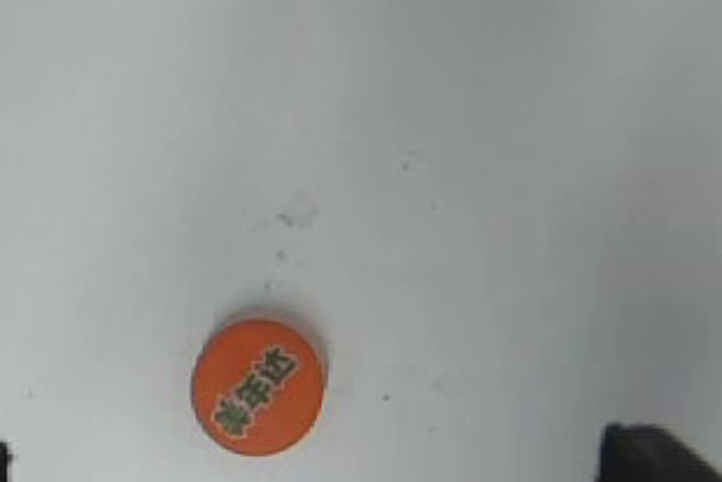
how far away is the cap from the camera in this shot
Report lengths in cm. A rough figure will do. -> 24 cm
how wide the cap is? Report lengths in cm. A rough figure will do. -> 3 cm
